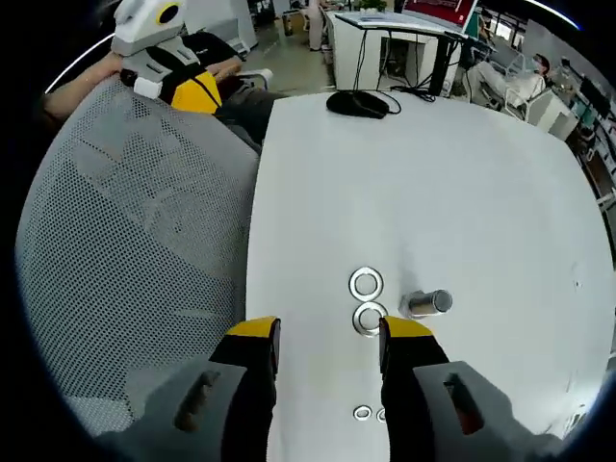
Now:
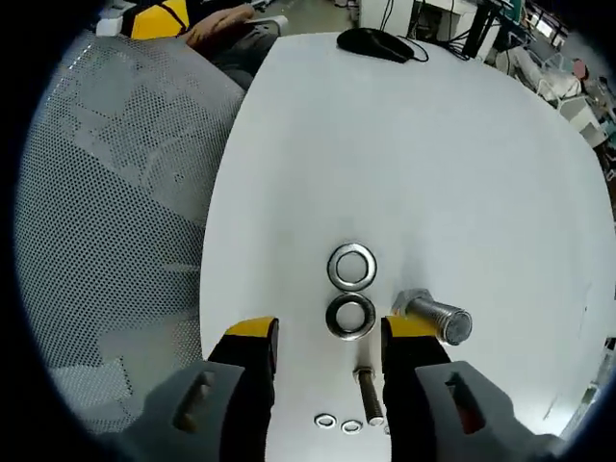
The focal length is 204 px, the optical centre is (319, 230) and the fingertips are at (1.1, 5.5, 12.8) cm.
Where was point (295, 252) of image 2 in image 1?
[321, 279]
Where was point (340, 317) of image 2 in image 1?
[362, 320]
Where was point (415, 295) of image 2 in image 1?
[413, 294]
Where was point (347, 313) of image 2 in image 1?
[368, 316]
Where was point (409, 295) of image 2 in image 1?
[409, 296]
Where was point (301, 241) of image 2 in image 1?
[325, 270]
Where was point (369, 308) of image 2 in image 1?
[382, 311]
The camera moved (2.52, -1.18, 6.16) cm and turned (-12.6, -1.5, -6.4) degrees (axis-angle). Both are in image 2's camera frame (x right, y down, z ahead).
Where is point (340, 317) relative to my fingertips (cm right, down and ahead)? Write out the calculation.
In image 1: (362, 320)
Lens distortion: too large to triangulate
Depth by eye ≈ 14.2 cm
Right of the camera ≈ 1.5 cm
Down from the camera ≈ 6.5 cm
From the fingertips = (right, down, depth) - fingertips = (1.5, 6.5, 14.2) - (1.1, 5.5, 12.8) = (0.4, 1.0, 1.4) cm
Between the fingers? maybe
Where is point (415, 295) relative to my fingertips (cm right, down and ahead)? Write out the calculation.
In image 1: (413, 294)
Lens distortion: too large to triangulate
Depth by eye ≈ 13.4 cm
Right of the camera ≈ 7.1 cm
Down from the camera ≈ 4.8 cm
From the fingertips = (right, down, depth) - fingertips = (7.1, 4.8, 13.4) - (1.1, 5.5, 12.8) = (6.0, -0.7, 0.6) cm
Between the fingers? no
